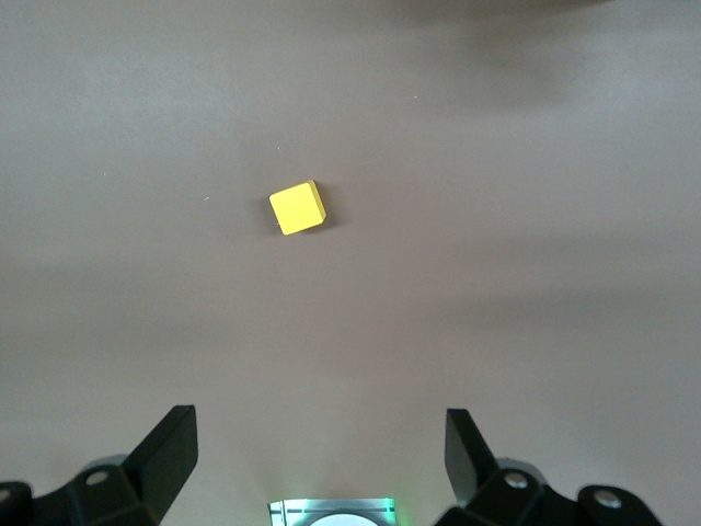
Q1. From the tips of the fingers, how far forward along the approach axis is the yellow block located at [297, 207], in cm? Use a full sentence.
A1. Counting only the direction the gripper points, the yellow block located at [297, 207] is ahead of the jaw tips by 33.8 cm.

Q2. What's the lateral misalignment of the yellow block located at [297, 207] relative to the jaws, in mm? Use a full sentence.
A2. The lateral shift required before the jaws line up with the yellow block located at [297, 207] is 50 mm left.

